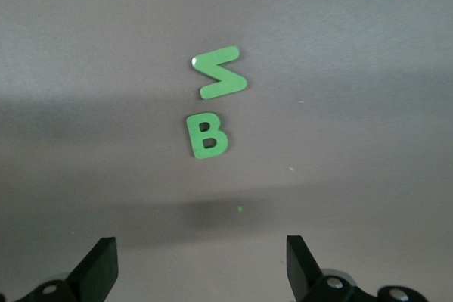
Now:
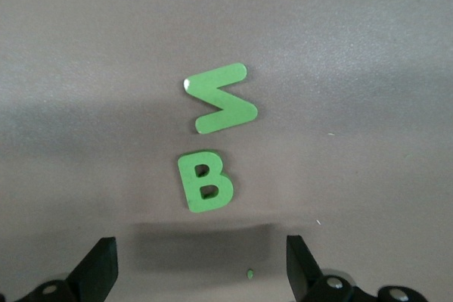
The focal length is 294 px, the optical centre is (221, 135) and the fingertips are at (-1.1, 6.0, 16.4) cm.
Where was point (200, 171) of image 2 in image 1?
[203, 127]
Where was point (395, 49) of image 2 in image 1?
[351, 38]
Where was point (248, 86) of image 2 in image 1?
[240, 64]
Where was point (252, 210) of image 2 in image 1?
[242, 159]
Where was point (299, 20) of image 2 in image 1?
[279, 14]
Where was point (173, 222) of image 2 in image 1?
[181, 168]
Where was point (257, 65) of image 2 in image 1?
[247, 48]
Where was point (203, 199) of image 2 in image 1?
[204, 148]
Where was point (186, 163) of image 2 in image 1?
[192, 121]
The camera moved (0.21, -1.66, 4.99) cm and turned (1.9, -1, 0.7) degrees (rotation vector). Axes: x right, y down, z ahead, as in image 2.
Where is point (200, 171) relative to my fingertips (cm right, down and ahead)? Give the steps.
In image 1: (203, 127)
Lens distortion: small
With the camera's turn undone = (203, 127) rotated by (-1.9, 1, -0.7) degrees = (208, 137)
Parallax in y = 137 - 171 = -34 px
Pixels from centre = 137 - 135 = 2 px
Depth = (focal length * move down - pixels from centre * move ahead) / parallax = (294 * (-1.66) - 2 * 4.99) / (-34) = (-488.04 - 9.98) / (-34) = -498.02 / (-34) = 14.6 cm
Right of the camera = (x - centre x) * depth / focal length = (200 - 221) * 14.6 / 294 = -1.0 cm
Down from the camera = (y - centre y) * depth / focal length = (171 - 135) * 14.6 / 294 = 1.8 cm
From the fingertips = (right, down, depth) - fingertips = (-1.0, 1.8, 14.6) - (-1.1, 6.0, 16.4) = (0.1, -4.2, -1.8) cm
Would closing now pinch that exact spot? no
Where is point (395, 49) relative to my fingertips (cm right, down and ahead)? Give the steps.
In image 1: (351, 38)
Lens distortion: small
With the camera's turn undone = (351, 38) rotated by (-1.9, 1, -0.7) degrees = (355, 46)
Parallax in x = 355 - 395 = -40 px
Pixels from centre = 355 - 221 = 134 px
Depth = (focal length * move right - pixels from centre * move ahead) / parallax = (294 * 0.21 - 134 * 4.99) / (-40) = (61.74 - 668.66) / (-40) = -606.92 / (-40) = 15.2 cm
Right of the camera: about 9.2 cm
Down from the camera: about -4.5 cm
From the fingertips = (right, down, depth) - fingertips = (9.2, -4.5, 15.2) - (-1.1, 6.0, 16.4) = (10.3, -10.5, -1.2) cm
Would closing now pinch that exact spot? no
